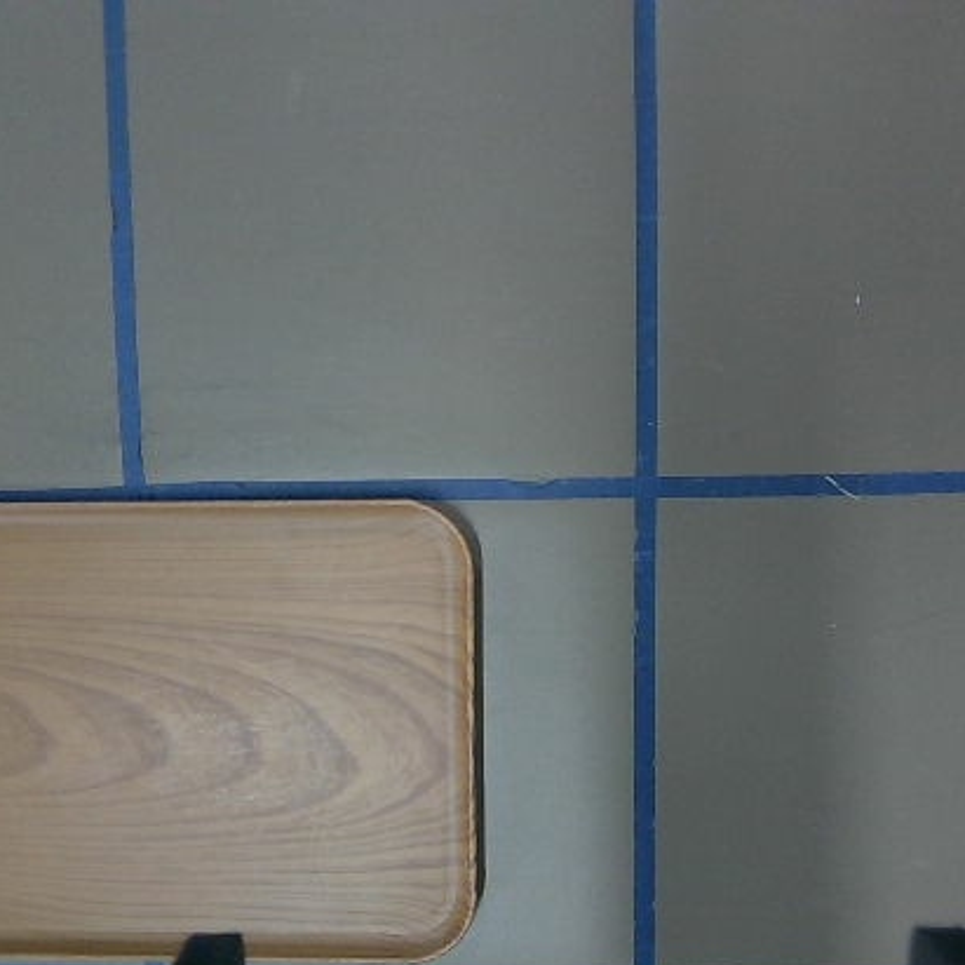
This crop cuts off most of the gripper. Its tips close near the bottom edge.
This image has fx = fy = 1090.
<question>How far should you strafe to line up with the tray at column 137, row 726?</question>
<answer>Left by 18.5 cm</answer>
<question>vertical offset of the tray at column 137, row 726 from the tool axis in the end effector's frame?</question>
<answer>Down by 6.2 cm</answer>
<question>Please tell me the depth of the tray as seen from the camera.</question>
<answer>Roughly 53.2 cm</answer>
